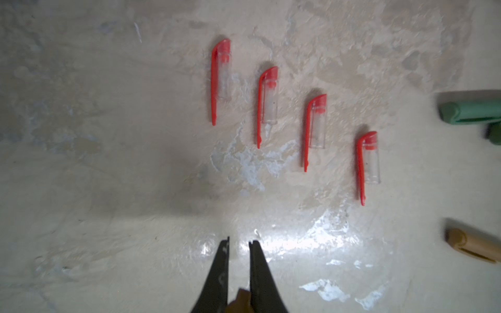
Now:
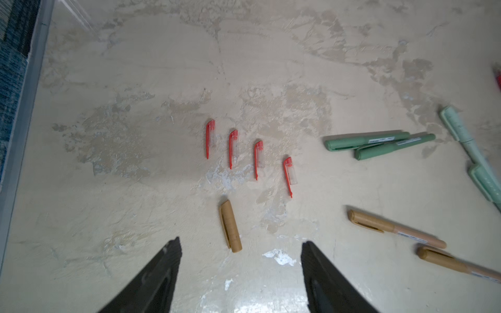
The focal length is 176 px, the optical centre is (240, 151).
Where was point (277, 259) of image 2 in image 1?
[322, 293]
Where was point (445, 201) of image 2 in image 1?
out of view
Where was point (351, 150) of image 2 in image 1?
[484, 125]
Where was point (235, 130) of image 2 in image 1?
[272, 67]
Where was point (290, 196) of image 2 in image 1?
[359, 201]
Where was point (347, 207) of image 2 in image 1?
[447, 222]
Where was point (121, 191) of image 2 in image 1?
[51, 179]
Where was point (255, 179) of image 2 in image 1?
[302, 169]
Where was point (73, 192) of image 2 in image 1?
out of view
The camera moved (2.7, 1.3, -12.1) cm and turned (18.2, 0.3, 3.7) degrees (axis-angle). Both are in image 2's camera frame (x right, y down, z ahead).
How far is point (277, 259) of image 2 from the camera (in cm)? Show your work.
Match in image 1: (322, 293)
Lens distortion: small, but non-square pixels can throw off triangulation
Depth by eye ≈ 22.3 cm
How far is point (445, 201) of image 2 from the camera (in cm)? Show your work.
Match in image 1: out of view, so can't triangulate
Depth by eye ≈ 25.9 cm
